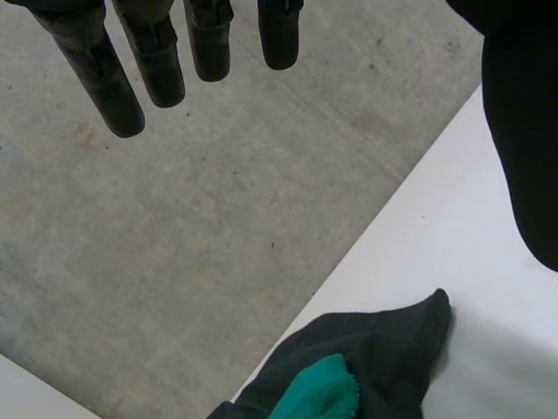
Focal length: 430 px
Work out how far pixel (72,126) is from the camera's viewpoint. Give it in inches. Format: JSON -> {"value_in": 24.1}
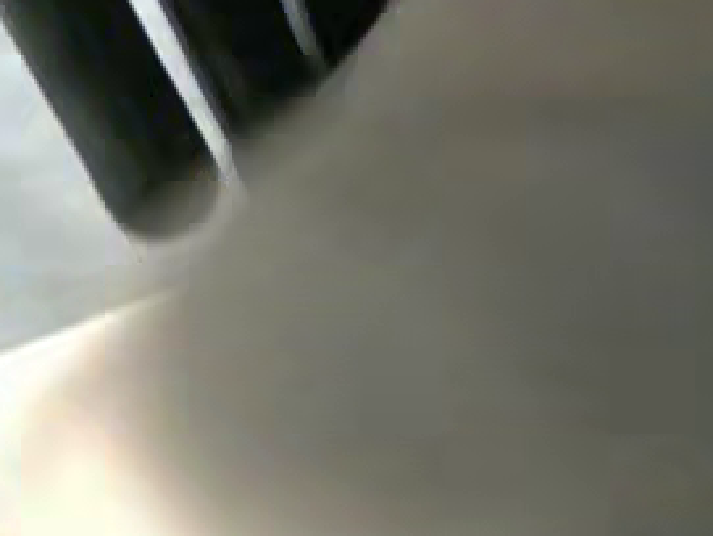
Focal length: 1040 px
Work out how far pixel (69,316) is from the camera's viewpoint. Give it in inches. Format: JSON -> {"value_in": 25.2}
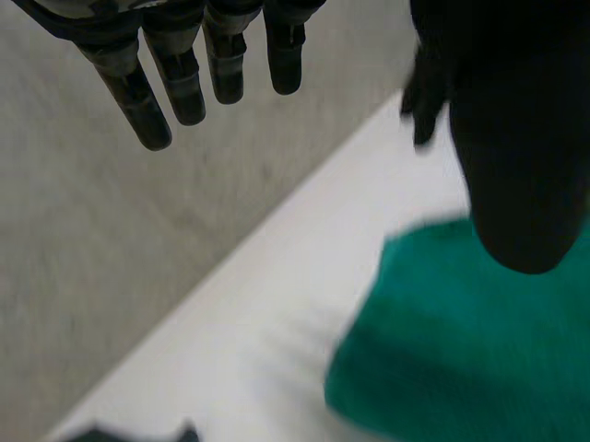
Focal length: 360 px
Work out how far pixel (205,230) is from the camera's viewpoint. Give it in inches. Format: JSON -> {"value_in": 26.1}
